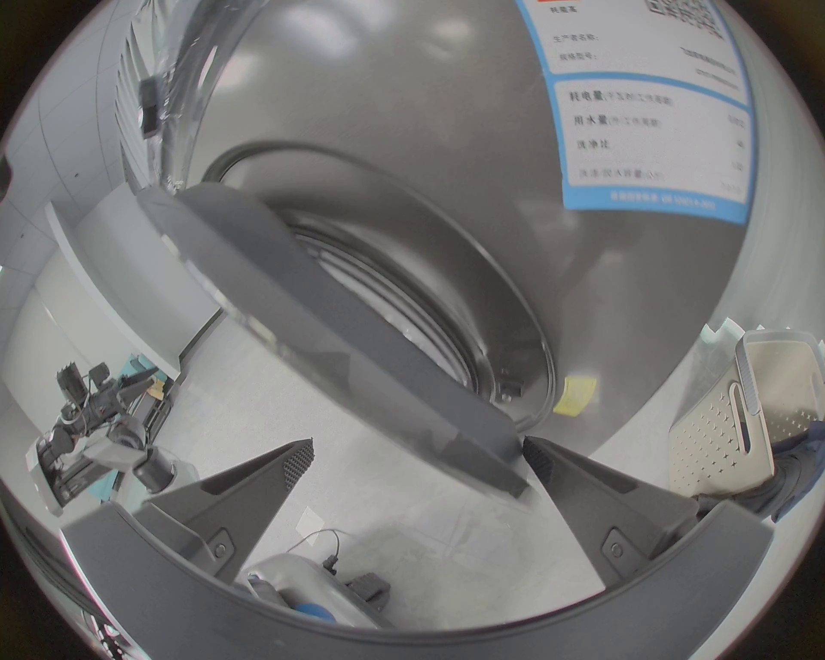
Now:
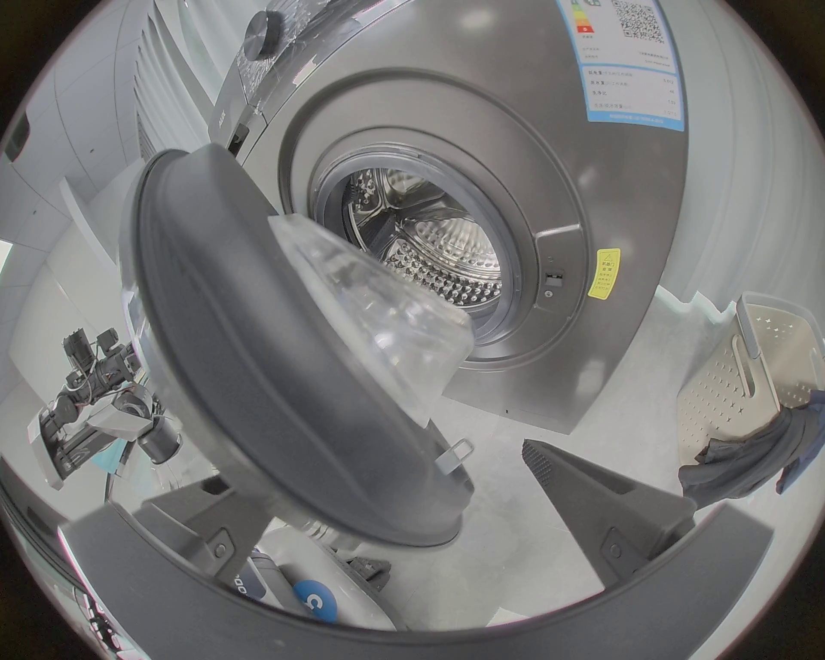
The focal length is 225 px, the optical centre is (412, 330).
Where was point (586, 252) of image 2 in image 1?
[550, 382]
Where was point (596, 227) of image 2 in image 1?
[564, 363]
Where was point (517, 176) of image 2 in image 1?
[447, 293]
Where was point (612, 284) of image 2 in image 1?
[584, 411]
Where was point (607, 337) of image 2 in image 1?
[578, 443]
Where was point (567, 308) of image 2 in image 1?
[529, 418]
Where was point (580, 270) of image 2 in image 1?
[542, 395]
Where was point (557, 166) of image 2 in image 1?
[507, 287]
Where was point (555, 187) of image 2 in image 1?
[505, 313]
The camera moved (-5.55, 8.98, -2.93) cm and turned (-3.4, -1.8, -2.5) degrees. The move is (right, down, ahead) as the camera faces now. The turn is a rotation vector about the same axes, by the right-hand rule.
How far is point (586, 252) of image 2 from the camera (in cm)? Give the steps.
Match in image 1: (550, 382)
Lens distortion: too large to triangulate
Estimated depth ≈ 14.7 cm
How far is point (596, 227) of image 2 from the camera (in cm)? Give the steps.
Match in image 1: (564, 363)
Lens distortion: too large to triangulate
Estimated depth ≈ 12.8 cm
